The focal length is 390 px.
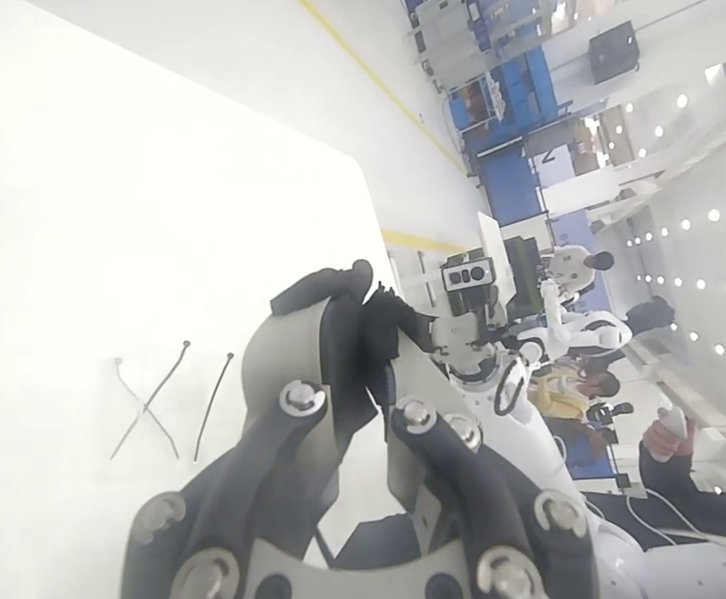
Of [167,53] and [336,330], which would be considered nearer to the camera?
[336,330]

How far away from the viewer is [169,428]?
0.341 meters

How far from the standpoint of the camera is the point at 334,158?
0.778 meters

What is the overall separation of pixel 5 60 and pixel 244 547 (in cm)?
42.2

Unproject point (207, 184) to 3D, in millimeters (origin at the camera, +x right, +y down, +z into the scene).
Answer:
(-178, -131, 464)

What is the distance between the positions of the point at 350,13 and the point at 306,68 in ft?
4.156

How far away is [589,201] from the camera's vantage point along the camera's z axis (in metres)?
5.956

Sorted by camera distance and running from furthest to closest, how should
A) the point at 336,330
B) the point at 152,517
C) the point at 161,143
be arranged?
1. the point at 161,143
2. the point at 336,330
3. the point at 152,517

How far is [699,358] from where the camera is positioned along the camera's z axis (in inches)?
236.68

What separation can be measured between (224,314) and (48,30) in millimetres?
284

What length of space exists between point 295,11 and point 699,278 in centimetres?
671.5

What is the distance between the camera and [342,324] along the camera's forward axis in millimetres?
117

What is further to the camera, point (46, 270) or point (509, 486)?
point (46, 270)

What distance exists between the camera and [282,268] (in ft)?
1.776

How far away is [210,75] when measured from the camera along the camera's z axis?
158.8 centimetres

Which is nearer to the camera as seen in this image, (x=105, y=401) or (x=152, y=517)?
(x=152, y=517)

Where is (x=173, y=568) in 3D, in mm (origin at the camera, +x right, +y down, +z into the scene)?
(-31, 45, 65)

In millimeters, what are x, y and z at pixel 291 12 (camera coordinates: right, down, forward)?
(-409, -1643, 2349)

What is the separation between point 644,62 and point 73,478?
6679 mm

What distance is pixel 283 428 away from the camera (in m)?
0.085

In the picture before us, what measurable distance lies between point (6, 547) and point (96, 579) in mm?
62

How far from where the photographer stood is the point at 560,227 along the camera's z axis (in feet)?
19.493

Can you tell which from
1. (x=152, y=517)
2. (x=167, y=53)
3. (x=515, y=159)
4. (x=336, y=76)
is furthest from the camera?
(x=515, y=159)
